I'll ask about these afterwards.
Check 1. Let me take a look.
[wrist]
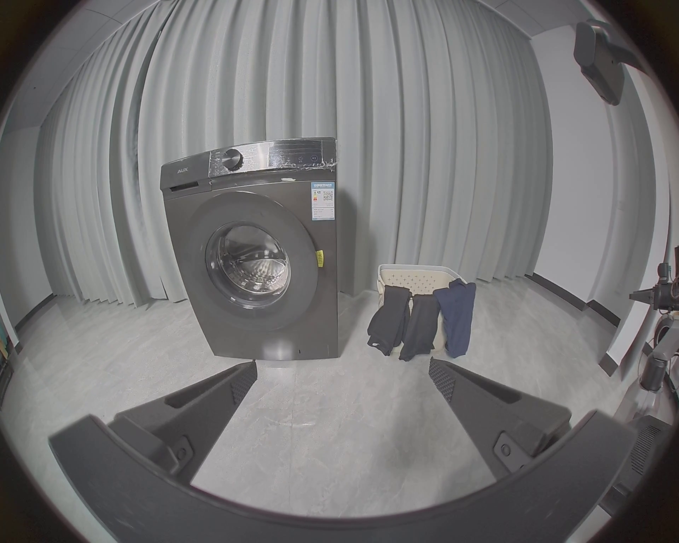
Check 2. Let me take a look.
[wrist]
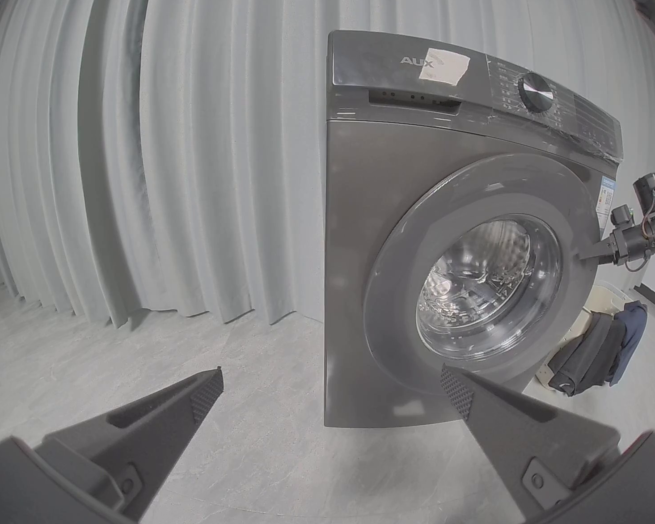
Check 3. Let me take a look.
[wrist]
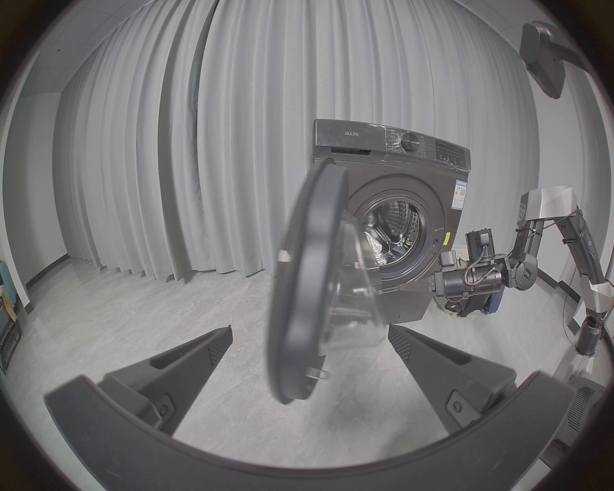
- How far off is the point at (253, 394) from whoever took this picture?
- Roughly 17.6 inches from the viewpoint.
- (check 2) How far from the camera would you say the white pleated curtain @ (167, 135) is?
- Looks like 27.0 inches.
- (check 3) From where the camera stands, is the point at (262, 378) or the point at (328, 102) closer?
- The point at (262, 378) is closer.
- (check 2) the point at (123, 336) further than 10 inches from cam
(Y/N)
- Y
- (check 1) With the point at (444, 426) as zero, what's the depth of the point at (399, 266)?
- Roughly 16.8 inches farther from the camera.
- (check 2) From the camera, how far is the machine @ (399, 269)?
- Close to 12.3 inches.
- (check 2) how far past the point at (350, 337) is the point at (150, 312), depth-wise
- The point at (150, 312) is farther by 22.7 inches.
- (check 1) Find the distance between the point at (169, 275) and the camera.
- 40.1 inches or so.
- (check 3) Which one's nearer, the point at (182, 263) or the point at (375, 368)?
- Should be the point at (375, 368).
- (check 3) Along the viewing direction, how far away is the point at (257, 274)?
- 46.3 inches or so.
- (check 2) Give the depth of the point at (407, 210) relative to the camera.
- About 12.0 inches.
